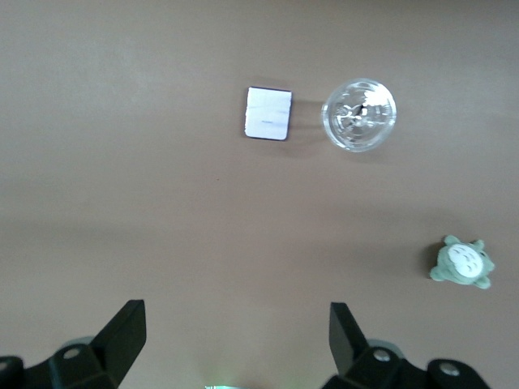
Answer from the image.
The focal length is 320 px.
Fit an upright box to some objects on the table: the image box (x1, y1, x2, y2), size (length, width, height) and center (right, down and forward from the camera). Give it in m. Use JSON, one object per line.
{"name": "green plush toy", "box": [430, 235, 495, 289], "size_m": [0.095, 0.085, 0.077], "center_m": [0.384, 0.128, 0.584]}

